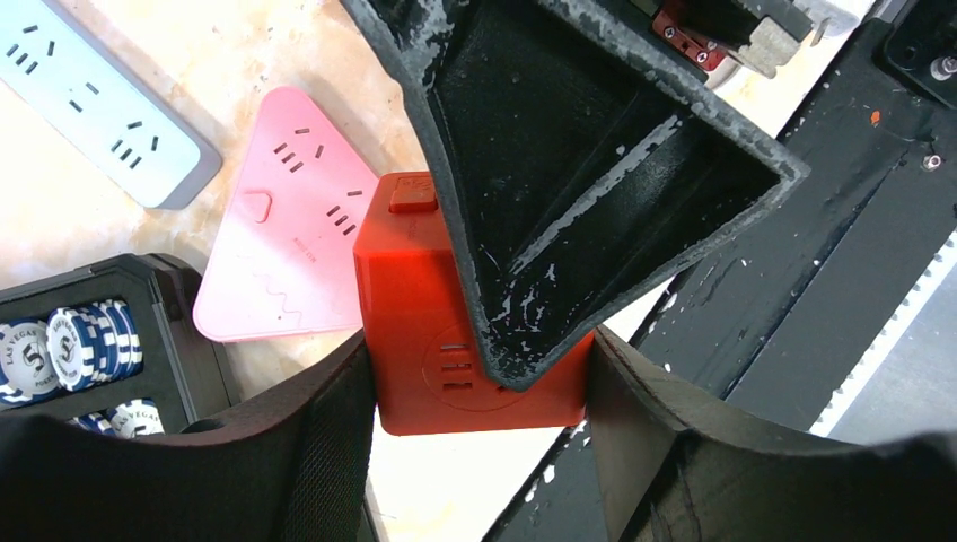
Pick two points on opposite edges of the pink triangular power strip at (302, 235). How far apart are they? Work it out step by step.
Physical size ≈ 11.1 cm
Endpoints: (271, 337), (335, 129)
Size in the image = √((335 - 271)² + (337 - 129)²) = 218 px
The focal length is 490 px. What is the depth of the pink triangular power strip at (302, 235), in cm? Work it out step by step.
Distance = focal length × physical size / size in the image = 490 × 11.1 / 218 = 24.9 cm
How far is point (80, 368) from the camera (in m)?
0.222
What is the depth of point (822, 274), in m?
0.291
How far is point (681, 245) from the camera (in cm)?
9.1
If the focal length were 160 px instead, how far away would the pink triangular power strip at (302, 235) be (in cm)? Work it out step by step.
Distance = focal length × physical size / size in the image = 160 × 11.1 / 218 = 8.1 cm
